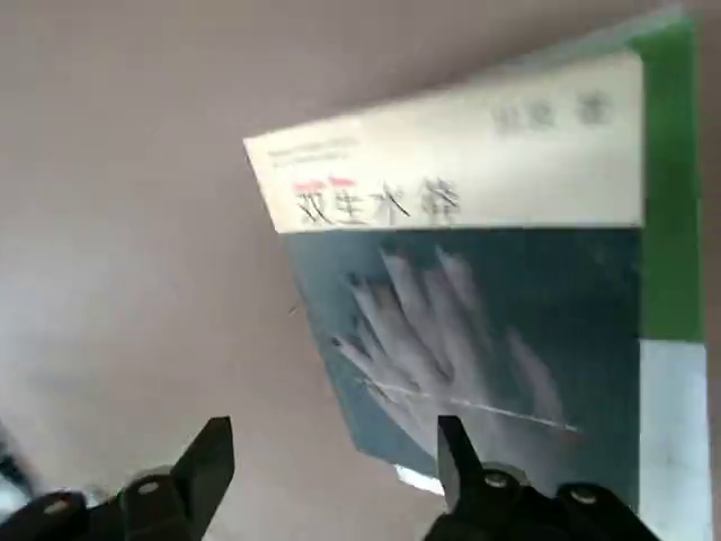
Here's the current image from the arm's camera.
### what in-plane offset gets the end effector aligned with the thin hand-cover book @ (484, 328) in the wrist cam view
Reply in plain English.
The move is 6.3 cm right and 2.5 cm up.

